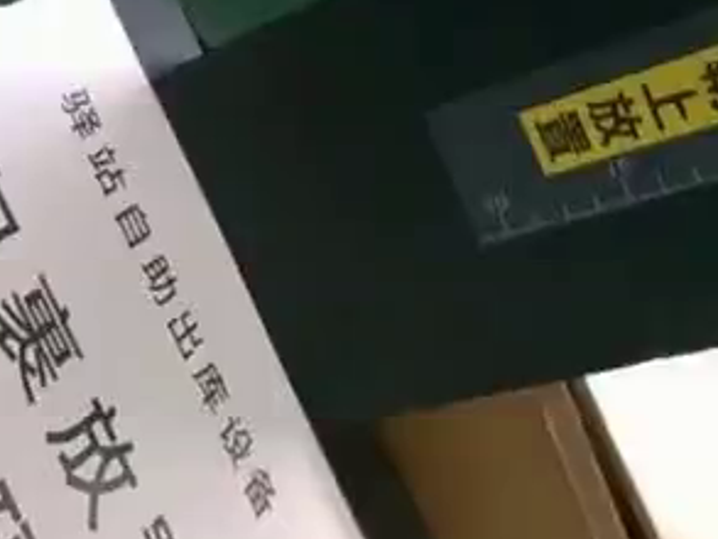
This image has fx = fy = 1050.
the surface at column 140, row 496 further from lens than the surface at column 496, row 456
No
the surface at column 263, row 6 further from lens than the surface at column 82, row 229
Yes
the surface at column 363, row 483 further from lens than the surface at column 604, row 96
Yes
